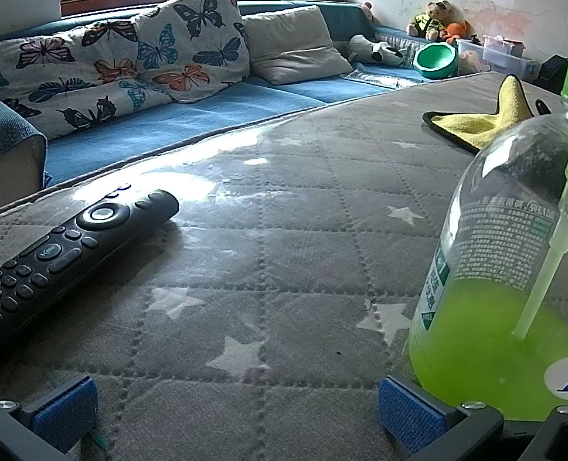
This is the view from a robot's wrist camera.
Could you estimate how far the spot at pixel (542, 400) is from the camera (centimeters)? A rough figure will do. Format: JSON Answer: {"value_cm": 12}
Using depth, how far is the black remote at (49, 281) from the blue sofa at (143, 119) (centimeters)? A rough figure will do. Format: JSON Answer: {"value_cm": 132}
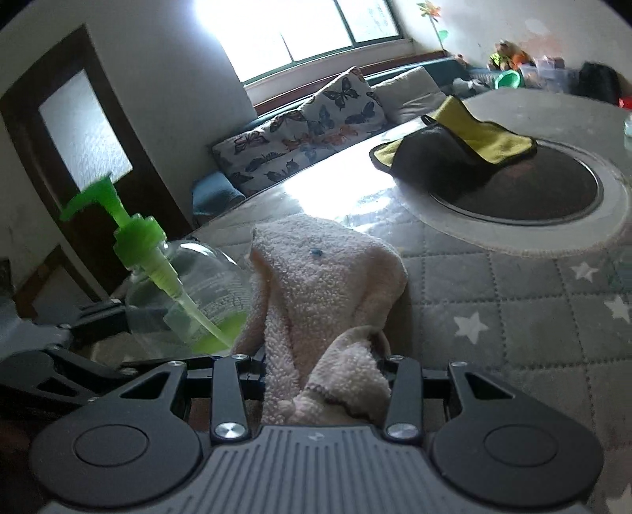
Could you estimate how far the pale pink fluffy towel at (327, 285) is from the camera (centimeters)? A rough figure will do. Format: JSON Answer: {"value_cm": 12}
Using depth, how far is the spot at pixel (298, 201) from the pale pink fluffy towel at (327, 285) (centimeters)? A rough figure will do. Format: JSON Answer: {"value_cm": 31}
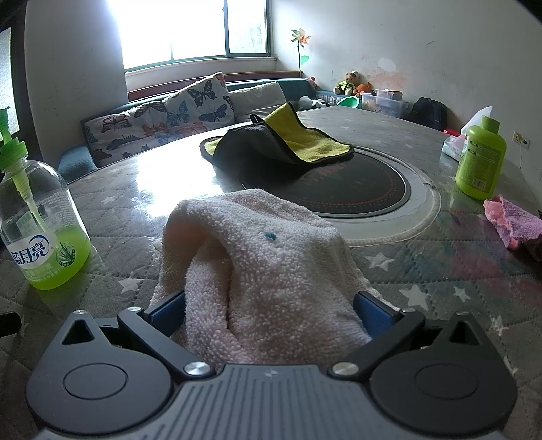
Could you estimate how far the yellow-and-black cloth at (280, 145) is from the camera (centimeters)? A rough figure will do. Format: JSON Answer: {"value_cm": 34}
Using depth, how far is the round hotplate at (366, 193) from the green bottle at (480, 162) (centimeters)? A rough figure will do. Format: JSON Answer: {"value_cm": 19}
